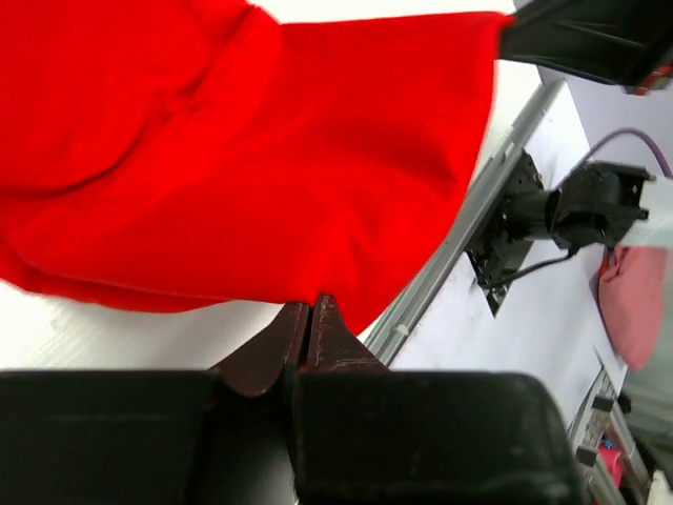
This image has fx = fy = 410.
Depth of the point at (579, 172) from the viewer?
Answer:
Close to 45.7 centimetres.
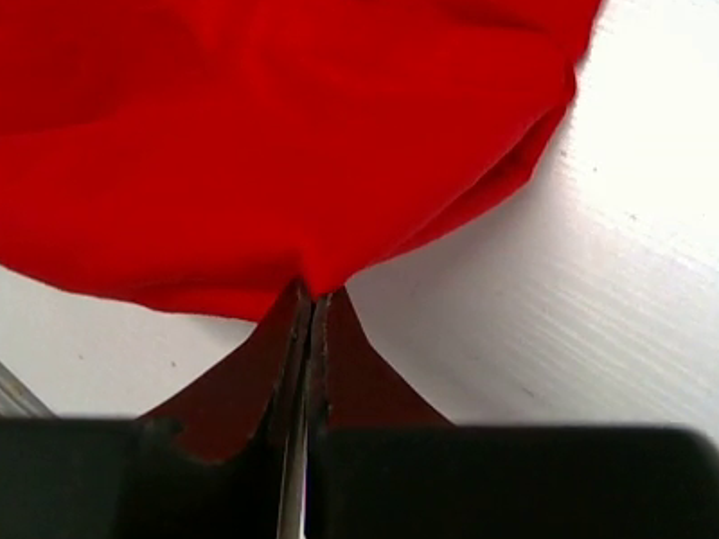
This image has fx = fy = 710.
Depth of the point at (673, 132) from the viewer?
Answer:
Close to 26.3 centimetres.
